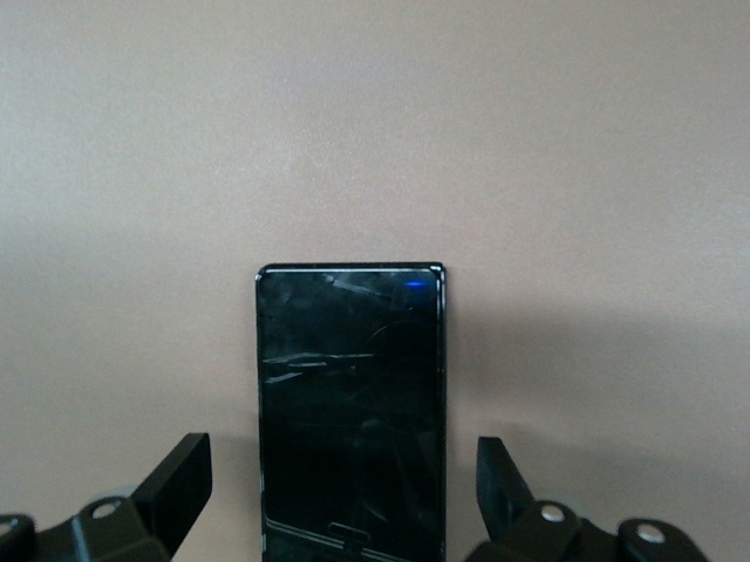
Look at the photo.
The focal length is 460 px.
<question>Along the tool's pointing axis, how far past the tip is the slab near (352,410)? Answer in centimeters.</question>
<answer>1.0 centimetres.</answer>
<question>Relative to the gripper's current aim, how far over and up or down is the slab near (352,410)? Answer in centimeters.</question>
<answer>Right 0.1 centimetres / up 1.0 centimetres.</answer>
